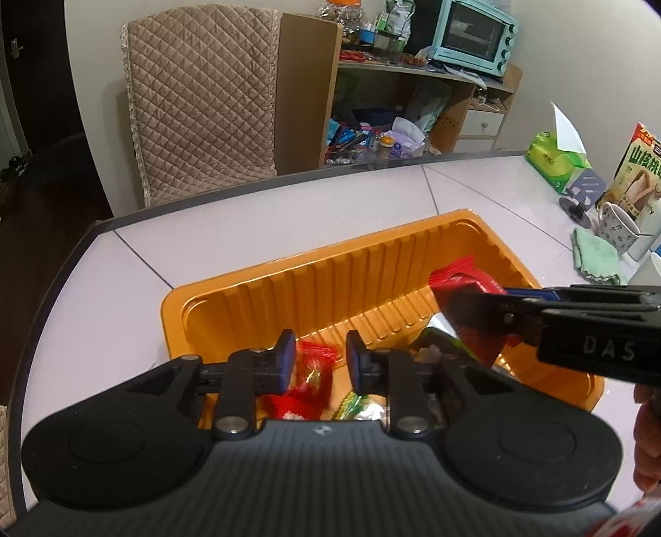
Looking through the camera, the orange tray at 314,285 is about 21.7 cm away.
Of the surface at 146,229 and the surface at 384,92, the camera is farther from the surface at 384,92.
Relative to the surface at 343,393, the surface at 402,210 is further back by 15.6 cm.
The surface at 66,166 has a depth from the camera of 155.1 cm.
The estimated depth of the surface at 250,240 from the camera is 30.4 cm.
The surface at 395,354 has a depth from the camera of 10.2 cm.
